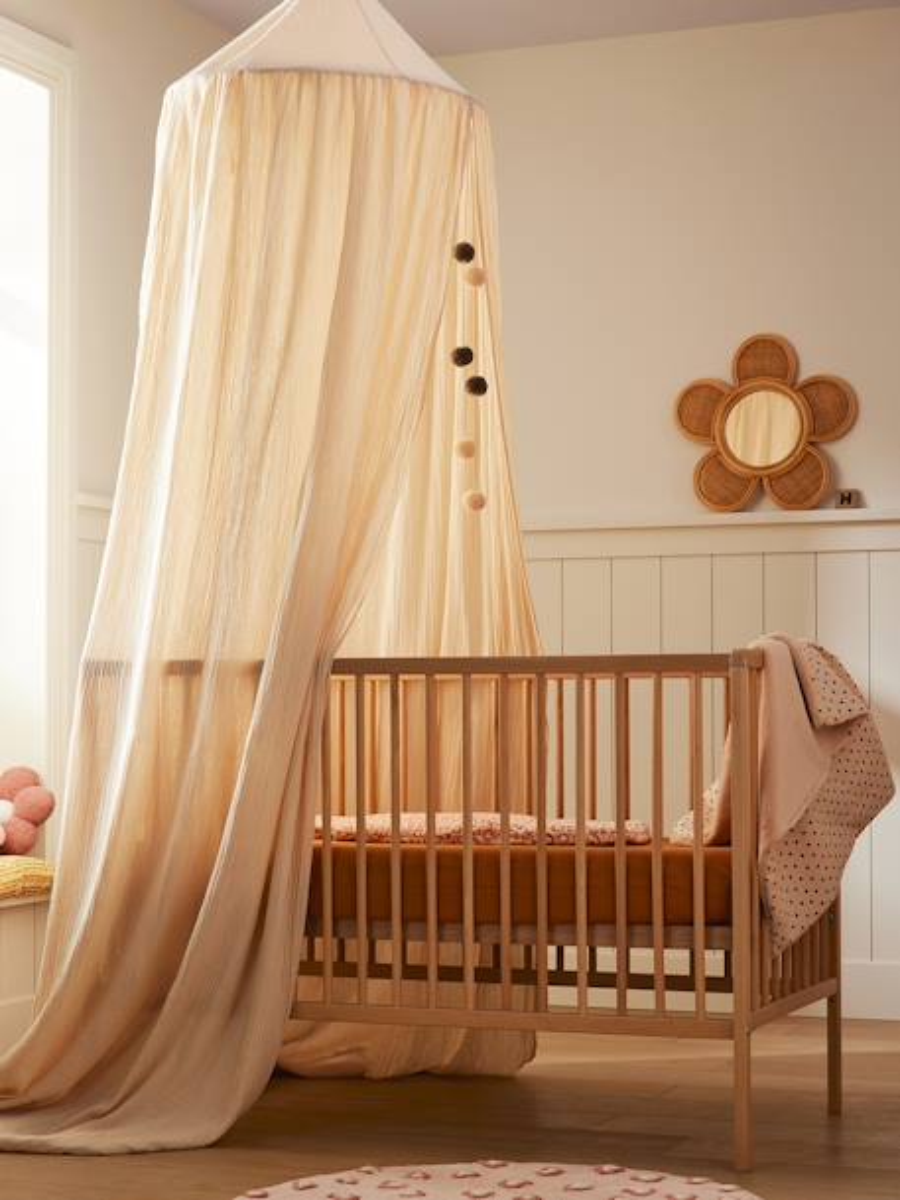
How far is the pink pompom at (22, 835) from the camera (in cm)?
414.5
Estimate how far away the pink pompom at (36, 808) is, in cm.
416.4
